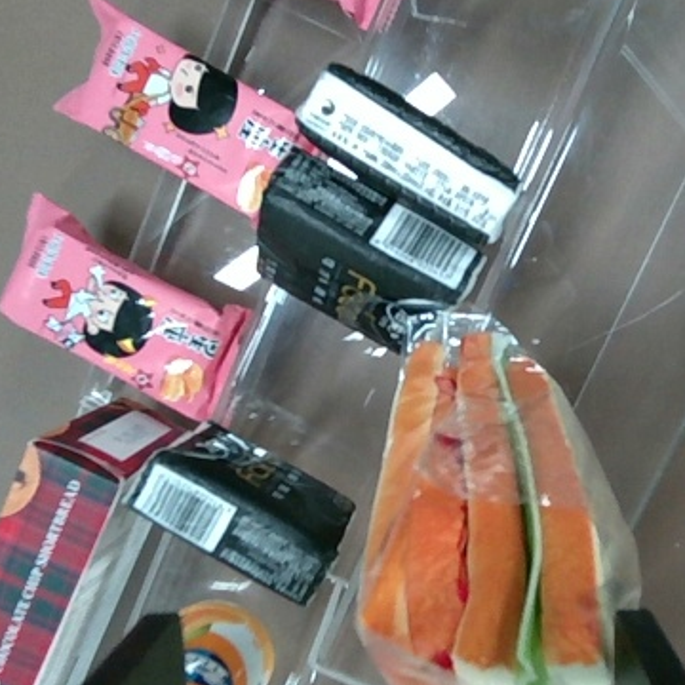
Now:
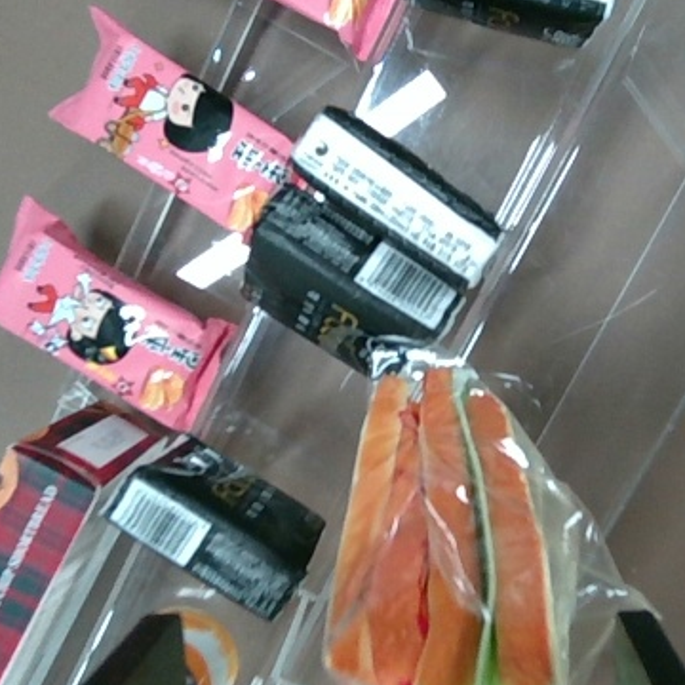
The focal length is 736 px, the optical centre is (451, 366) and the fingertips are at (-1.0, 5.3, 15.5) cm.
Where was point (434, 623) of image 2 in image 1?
[475, 589]
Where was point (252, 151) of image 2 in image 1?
[259, 129]
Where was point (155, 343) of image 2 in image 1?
[172, 332]
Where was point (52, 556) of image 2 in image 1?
[79, 553]
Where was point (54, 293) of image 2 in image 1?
[68, 288]
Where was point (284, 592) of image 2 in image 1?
[315, 574]
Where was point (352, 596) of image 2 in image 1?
[387, 560]
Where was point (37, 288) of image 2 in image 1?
[51, 283]
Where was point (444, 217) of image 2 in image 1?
[459, 171]
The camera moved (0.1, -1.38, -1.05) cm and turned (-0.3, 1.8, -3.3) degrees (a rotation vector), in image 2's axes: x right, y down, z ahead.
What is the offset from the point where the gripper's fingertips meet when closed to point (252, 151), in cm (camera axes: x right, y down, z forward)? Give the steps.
Match in image 1: (259, 129)
Lens distortion: small
Corrected for the turn = (259, 129) rotated by (0.3, -1.8, 3.3) degrees = (248, 111)
Disparity in y = 111 - 151 = -40 px
Pixels from centre = 111 - 366 = -255 px
Depth = (focal length * move down - pixels from centre * move ahead) / disparity = (736 * (-1.38) - (-255) * (-1.05)) / (-40) = (-1015.68 - 267.75) / (-40) = -1283.43 / (-40) = 32.1 cm
Right of the camera = (x - centre x) * depth / focal length = (252 - 451) * 32.1 / 736 = -8.7 cm
Down from the camera = (y - centre y) * depth / focal length = (151 - 366) * 32.1 / 736 = -9.4 cm
Offset = (right, down, depth) - fingertips = (-8.7, -9.4, 32.1) - (-1.0, 5.3, 15.5) = (-7.7, -14.7, 16.6) cm
Between the fingers? no
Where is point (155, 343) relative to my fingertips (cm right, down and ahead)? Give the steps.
Match in image 1: (172, 332)
Lens distortion: small
Corrected for the turn = (172, 332) rotated by (0.3, -1.8, 3.3) degrees = (148, 311)
Disparity in y = 311 - 343 = -32 px
Pixels from centre = 311 - 366 = -55 px
Depth = (focal length * move down - pixels from centre * move ahead) / disparity = (736 * (-1.38) - (-55) * (-1.05)) / (-32) = (-1015.68 - 57.75) / (-32) = -1073.43 / (-32) = 33.5 cm
Right of the camera = (x - centre x) * depth / focal length = (155 - 451) * 33.5 / 736 = -13.5 cm
Down from the camera = (y - centre y) * depth / focal length = (343 - 366) * 33.5 / 736 = -1.0 cm
Offset = (right, down, depth) - fingertips = (-13.5, -1.0, 33.5) - (-1.0, 5.3, 15.5) = (-12.5, -6.3, 18.0) cm
Between the fingers? no
